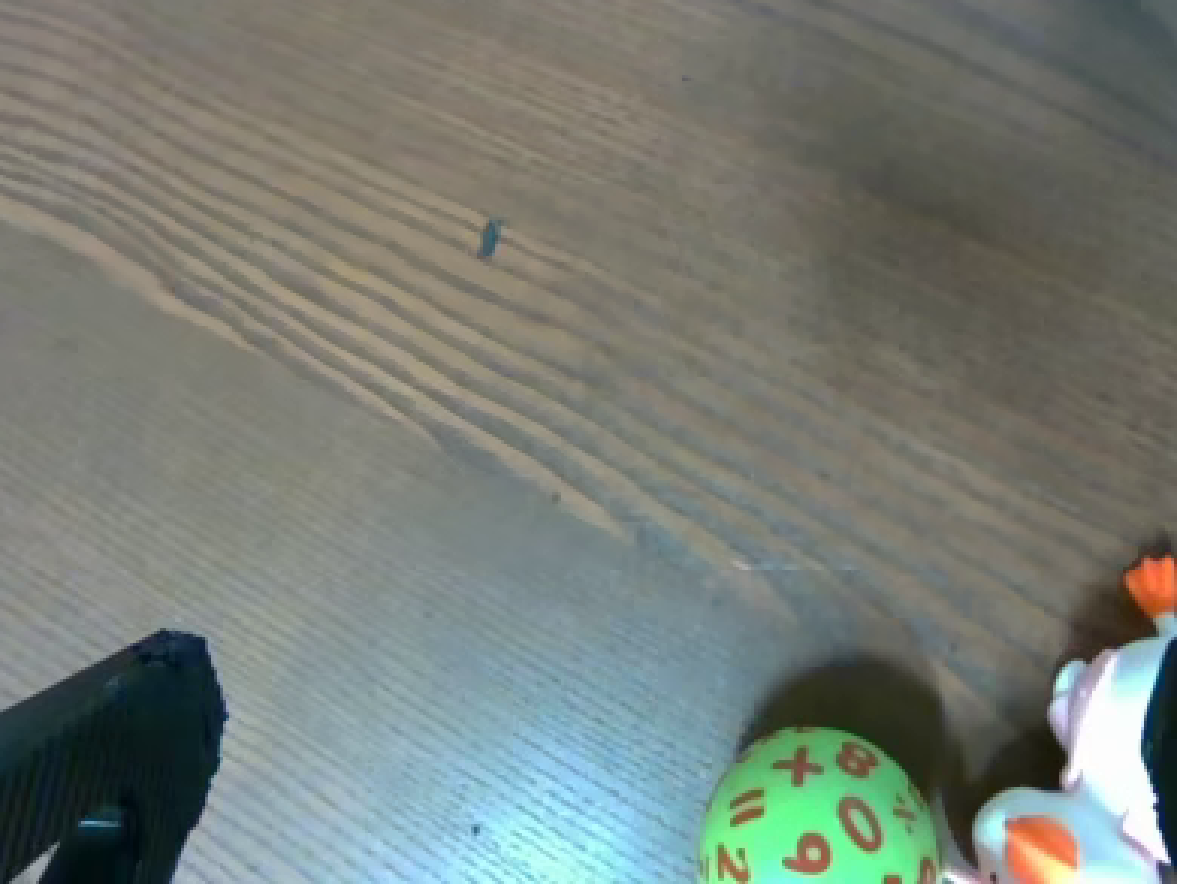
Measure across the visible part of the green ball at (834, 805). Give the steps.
Physical size ≈ 5.8 cm
Endpoints: (710, 805), (925, 805)
Size in the image = 925 - 710 = 215 px
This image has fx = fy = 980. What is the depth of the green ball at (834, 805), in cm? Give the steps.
Depth = focal length · physical size / size in the image = 980 · 5.8 / 215 = 26.4 cm
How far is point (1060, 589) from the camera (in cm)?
30.8
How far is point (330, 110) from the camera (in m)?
0.376
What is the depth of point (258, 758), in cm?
32.8
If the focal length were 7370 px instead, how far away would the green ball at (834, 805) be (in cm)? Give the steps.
Depth = focal length · physical size / size in the image = 7370 · 5.8 / 215 = 198.8 cm
